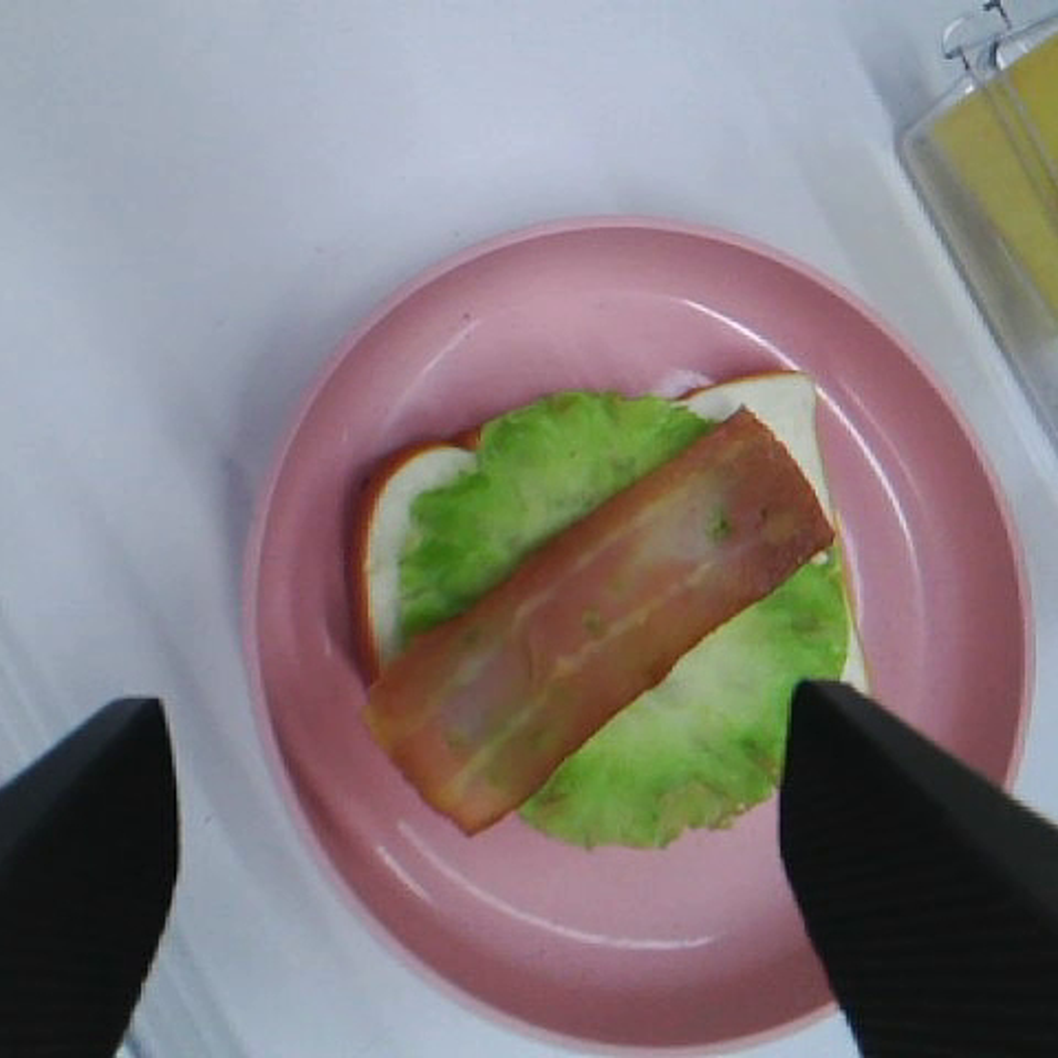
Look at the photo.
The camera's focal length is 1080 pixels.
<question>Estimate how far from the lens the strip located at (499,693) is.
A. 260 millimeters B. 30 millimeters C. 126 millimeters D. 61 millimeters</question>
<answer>A</answer>
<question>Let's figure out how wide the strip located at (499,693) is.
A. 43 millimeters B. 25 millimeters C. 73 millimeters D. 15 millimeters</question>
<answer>A</answer>
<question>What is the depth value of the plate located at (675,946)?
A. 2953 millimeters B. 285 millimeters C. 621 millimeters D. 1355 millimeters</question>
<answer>B</answer>
